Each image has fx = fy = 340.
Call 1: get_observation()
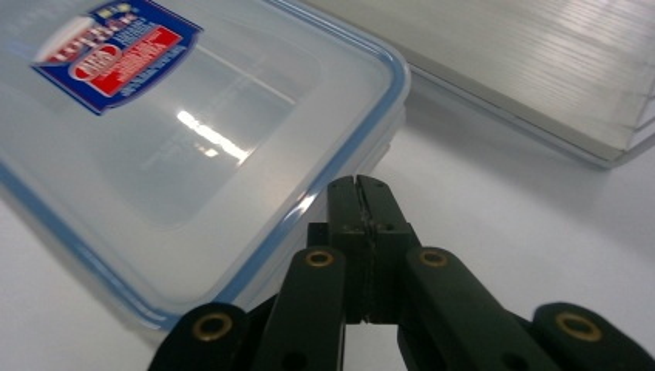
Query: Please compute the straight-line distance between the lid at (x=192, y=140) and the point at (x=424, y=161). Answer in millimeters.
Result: ~122 mm
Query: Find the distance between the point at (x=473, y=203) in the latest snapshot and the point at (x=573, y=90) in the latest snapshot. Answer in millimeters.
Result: ~89 mm
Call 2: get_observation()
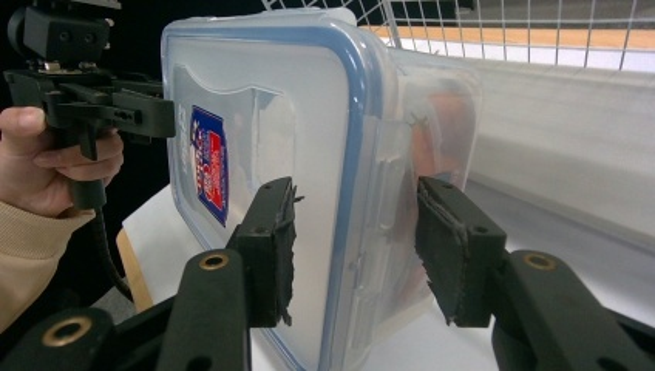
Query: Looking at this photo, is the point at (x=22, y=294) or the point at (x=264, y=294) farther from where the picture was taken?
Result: the point at (x=22, y=294)
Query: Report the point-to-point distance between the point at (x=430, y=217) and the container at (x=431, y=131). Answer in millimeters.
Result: ~27 mm
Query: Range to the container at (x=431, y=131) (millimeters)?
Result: ~99 mm
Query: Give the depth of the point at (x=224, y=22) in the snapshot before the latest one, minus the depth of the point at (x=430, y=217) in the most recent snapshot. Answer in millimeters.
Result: 50 mm
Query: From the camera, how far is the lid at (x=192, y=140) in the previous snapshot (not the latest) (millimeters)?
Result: ~112 mm
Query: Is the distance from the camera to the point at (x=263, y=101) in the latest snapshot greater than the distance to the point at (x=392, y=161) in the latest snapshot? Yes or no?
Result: yes
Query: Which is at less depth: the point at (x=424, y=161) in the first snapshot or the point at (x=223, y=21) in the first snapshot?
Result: the point at (x=223, y=21) in the first snapshot
